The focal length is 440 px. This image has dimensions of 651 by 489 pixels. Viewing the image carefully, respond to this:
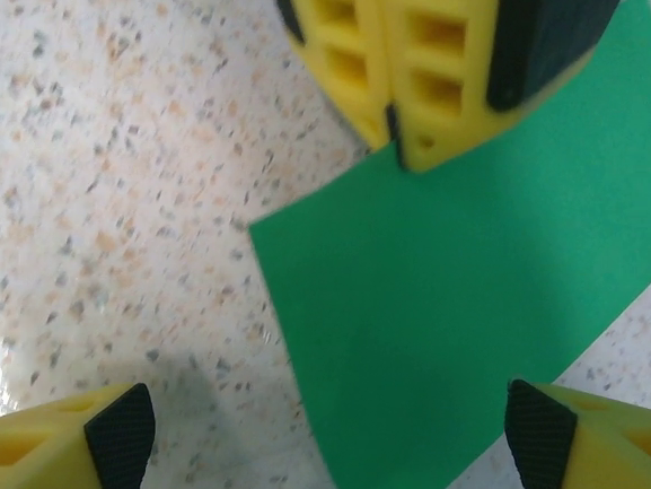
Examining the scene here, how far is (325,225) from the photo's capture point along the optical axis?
124 mm

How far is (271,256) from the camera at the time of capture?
12.2 cm

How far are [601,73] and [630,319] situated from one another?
94 millimetres

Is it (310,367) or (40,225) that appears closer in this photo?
(40,225)

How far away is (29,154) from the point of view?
10.3 centimetres

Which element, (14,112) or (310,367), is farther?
(310,367)

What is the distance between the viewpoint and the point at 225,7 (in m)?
0.12

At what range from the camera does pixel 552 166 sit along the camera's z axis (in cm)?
14.7

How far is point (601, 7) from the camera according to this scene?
6.5cm

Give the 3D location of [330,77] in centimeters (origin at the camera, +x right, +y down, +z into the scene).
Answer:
(0.1, -3.5, 9.3)

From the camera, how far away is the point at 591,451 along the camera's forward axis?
2.59 inches

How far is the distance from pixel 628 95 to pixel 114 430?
191mm

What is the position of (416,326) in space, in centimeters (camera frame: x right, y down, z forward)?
(2.7, 2.5, 13.2)

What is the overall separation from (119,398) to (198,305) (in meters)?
0.04

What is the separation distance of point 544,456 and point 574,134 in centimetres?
11.4

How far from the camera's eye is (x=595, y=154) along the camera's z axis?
154mm
